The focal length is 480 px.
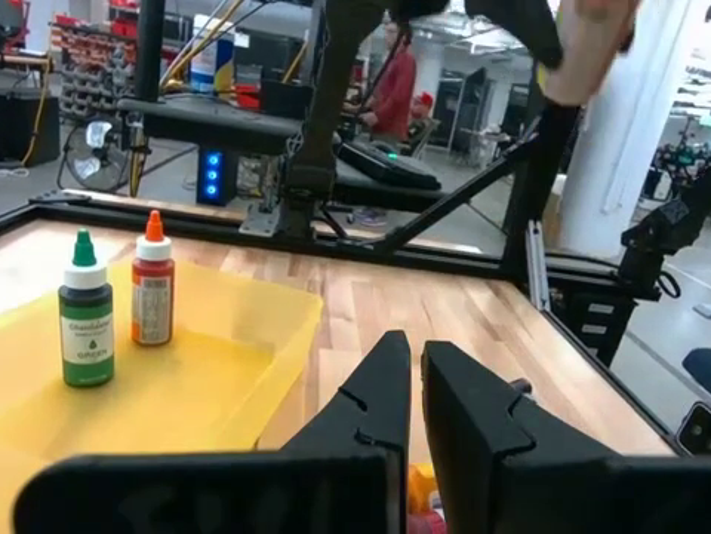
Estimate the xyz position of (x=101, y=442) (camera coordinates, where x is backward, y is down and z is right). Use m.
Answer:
(-0.289, 0.105, -0.151)

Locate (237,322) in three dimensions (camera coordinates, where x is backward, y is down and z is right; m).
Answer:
(-0.419, 0.048, -0.101)

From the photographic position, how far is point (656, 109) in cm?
325.5

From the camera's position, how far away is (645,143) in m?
3.347

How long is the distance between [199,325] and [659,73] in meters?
3.798

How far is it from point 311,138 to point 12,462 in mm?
519

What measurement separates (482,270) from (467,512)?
692 millimetres

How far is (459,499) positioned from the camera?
75mm

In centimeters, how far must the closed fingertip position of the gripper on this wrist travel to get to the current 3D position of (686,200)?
82.7

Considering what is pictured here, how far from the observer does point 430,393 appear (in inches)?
3.62

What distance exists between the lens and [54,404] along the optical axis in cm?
31.2

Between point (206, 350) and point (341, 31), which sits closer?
point (206, 350)

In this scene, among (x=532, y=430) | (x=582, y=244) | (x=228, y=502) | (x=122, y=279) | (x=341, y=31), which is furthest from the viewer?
(x=582, y=244)

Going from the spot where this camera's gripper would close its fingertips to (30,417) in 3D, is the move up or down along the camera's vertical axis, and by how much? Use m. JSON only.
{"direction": "down", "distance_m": 0.072}

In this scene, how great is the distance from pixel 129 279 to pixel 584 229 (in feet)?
12.331

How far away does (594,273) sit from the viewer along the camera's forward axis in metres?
0.800

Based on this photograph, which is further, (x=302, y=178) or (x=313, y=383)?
(x=302, y=178)

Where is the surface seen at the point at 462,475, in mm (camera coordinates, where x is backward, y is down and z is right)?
(-74, 32, 17)

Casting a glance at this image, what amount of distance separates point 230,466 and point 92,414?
0.324 meters

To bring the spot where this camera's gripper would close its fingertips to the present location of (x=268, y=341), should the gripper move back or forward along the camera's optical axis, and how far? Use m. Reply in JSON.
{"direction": "forward", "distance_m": 0.295}

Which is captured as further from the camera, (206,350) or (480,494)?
(206,350)

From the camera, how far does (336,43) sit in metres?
0.580

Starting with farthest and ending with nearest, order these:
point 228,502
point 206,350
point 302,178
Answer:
point 302,178 → point 206,350 → point 228,502

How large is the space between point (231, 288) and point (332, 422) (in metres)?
0.387

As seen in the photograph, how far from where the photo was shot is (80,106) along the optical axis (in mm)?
3465

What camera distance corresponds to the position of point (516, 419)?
0.066 m

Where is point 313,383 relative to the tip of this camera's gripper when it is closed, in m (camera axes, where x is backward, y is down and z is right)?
(-0.281, 0.074, -0.049)
